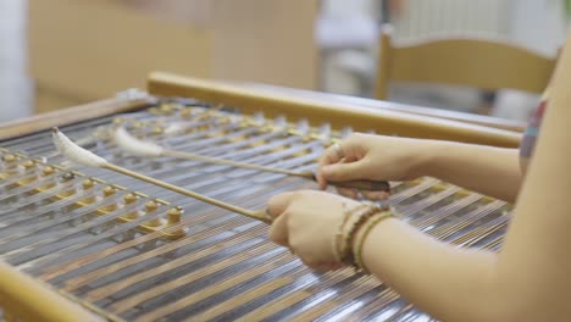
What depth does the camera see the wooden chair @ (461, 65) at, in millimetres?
Estimated at 2462 millimetres.
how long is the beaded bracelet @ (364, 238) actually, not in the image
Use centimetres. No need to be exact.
Best guess, 7 centimetres.
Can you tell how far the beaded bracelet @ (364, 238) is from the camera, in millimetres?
Roughly 1277 millimetres from the viewpoint.
